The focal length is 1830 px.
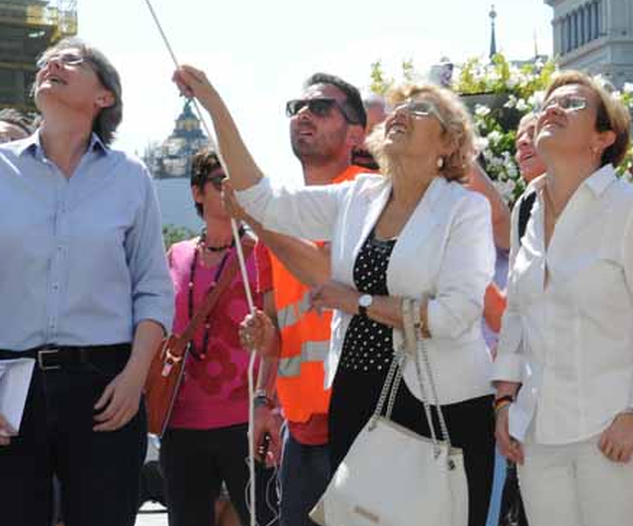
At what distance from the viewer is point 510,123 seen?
832cm

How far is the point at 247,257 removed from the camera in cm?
769

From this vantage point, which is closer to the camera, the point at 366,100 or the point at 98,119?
the point at 98,119

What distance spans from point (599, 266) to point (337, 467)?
101 cm

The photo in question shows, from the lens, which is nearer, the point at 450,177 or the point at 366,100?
the point at 450,177

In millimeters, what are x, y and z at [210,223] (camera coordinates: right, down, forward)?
(-456, -171, 7880)

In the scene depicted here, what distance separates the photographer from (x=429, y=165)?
5.82 meters

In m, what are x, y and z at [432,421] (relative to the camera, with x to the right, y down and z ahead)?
(0.35, 0.48, 5.52)

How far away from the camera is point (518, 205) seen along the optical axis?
611 centimetres

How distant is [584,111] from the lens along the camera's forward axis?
5.82m

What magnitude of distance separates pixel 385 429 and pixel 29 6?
61644 millimetres

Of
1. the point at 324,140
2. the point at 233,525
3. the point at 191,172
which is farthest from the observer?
the point at 233,525

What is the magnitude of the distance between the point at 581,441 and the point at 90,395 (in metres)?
1.48

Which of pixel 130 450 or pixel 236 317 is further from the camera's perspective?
pixel 236 317

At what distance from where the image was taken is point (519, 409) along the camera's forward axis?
221 inches

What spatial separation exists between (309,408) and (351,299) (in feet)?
2.82

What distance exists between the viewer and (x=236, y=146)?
572 centimetres

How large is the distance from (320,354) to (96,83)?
131 centimetres

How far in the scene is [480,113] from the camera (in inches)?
321

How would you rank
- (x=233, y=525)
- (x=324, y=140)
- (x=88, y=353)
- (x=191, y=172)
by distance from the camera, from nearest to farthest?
(x=88, y=353) < (x=324, y=140) < (x=191, y=172) < (x=233, y=525)

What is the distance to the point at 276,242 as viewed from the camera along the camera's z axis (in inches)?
239

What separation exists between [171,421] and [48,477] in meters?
2.04

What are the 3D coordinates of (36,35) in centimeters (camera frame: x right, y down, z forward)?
(-996, -810, 6529)
